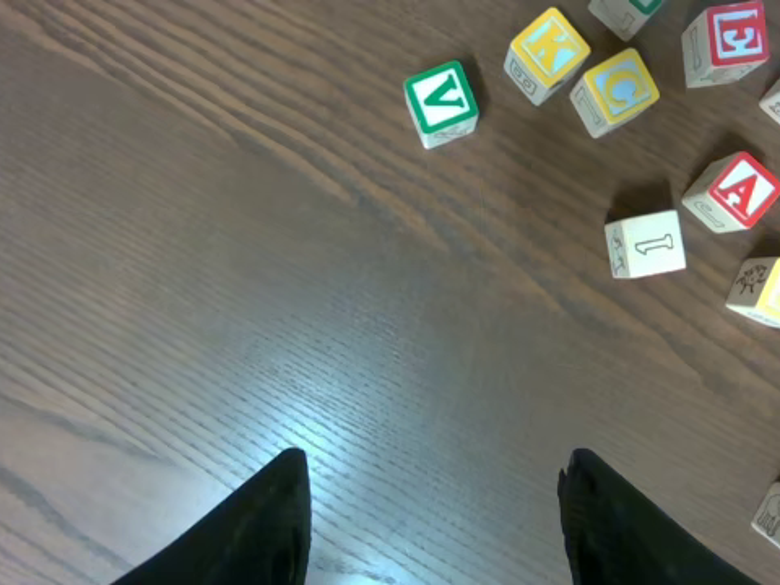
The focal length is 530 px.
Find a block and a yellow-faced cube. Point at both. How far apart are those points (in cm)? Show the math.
Block: at (548, 51), depth ≈ 26.3 cm
Yellow-faced cube: at (779, 290), depth ≈ 26.5 cm
Gap in the image plane ≈ 16.8 cm
Depth gap = 26.5 - 26.3 = 0.2 cm
Total distance = √(gap in the image plane² + depth gap²) = √(16.8² + 0.2²) = 16.8 cm
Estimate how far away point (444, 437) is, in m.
0.300
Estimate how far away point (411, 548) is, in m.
0.303
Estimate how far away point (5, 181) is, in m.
0.299
